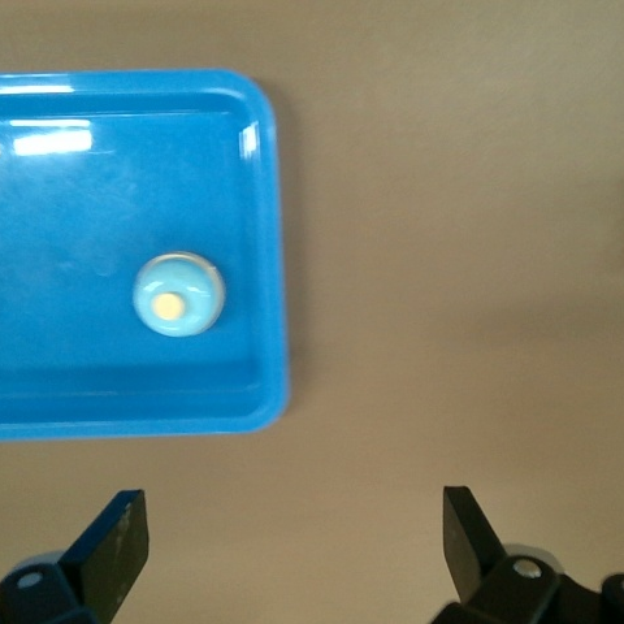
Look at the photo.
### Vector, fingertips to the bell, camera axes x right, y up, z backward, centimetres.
(-9.3, 7.3, -18.7)

